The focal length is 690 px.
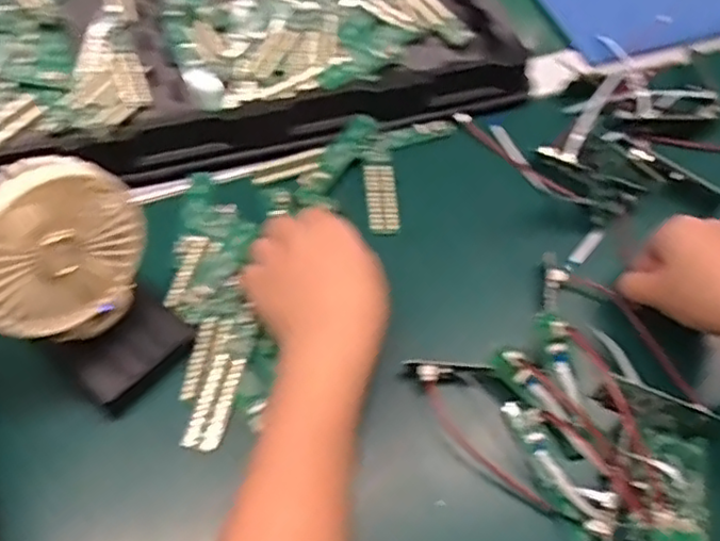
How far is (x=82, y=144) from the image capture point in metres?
0.452

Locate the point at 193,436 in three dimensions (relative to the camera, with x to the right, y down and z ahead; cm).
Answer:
(-9.6, 9.5, 39.6)

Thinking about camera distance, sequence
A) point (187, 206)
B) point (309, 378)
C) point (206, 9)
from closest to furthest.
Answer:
point (309, 378)
point (187, 206)
point (206, 9)

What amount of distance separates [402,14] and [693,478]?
0.416 meters

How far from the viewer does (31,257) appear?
1.085 feet

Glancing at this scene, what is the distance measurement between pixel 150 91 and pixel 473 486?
0.362 meters

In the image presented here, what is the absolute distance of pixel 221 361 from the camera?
16.23 inches

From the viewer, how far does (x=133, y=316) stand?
1.338ft

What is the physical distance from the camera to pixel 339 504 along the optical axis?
0.326 metres

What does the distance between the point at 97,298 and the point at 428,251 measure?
250 millimetres

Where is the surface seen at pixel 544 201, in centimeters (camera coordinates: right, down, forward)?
(13.4, -5.0, 49.9)

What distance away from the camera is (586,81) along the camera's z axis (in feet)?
1.782

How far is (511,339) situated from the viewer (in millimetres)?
525

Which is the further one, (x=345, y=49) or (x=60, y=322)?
(x=345, y=49)

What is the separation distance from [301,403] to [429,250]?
0.220 m

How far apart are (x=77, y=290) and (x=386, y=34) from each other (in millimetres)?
340

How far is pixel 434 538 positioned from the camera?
0.392m

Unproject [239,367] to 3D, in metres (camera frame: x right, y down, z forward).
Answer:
(-0.072, 0.058, 0.413)

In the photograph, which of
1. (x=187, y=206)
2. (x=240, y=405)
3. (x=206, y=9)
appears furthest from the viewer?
(x=206, y=9)

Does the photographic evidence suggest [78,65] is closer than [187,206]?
No

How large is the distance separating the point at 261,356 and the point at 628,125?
12.95 inches

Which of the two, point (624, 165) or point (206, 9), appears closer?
point (624, 165)

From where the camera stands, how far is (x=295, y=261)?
1.284 ft
